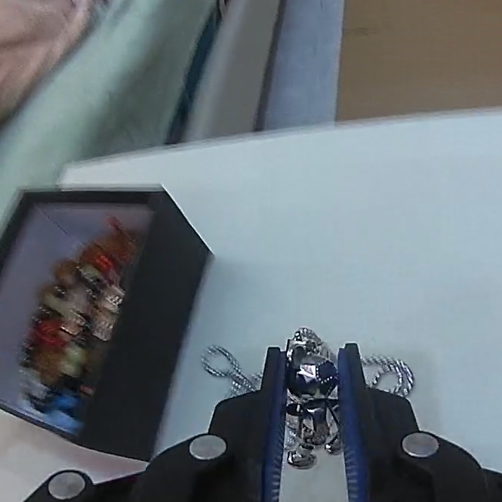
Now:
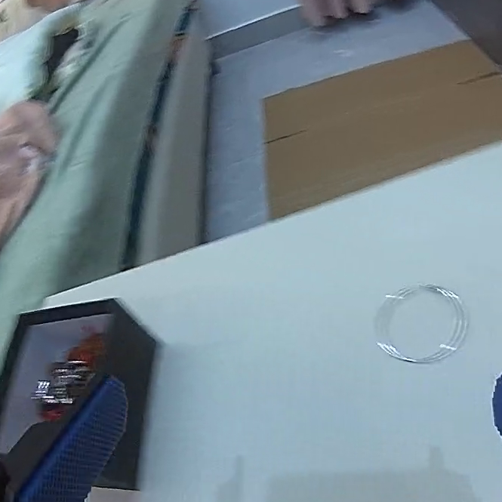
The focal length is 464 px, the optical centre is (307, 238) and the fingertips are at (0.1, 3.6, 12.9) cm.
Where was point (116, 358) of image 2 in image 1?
[150, 273]
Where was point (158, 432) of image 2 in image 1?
[189, 380]
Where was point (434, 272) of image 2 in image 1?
out of view
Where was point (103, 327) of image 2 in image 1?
[139, 225]
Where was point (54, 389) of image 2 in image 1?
[59, 299]
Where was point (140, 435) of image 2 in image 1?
[165, 385]
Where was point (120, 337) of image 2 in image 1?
[159, 243]
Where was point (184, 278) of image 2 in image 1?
[257, 170]
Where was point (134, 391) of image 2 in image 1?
[167, 324]
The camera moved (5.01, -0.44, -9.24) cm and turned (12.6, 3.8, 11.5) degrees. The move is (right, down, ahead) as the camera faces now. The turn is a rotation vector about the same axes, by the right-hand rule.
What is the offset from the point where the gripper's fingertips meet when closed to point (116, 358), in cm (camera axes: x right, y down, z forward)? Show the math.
Match in image 1: (150, 273)
Lens distortion: too large to triangulate
Depth by eye: about 27.1 cm
Right of the camera: about -12.1 cm
Down from the camera: about 7.7 cm
Offset = (right, down, depth) - fingertips = (-12.1, 7.7, 27.1) - (0.1, 3.6, 12.9) = (-12.2, 4.1, 14.2) cm
Is that point where the fingertips would close? no
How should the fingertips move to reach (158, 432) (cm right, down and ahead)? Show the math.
Match in image 1: (189, 380)
Lens distortion: too large to triangulate
Depth by eye: about 28.1 cm
Right of the camera: about -10.0 cm
Down from the camera: about 13.1 cm
Offset = (right, down, depth) - fingertips = (-10.0, 13.1, 28.1) - (0.1, 3.6, 12.9) = (-10.1, 9.5, 15.2) cm
Is that point where the fingertips would close? no
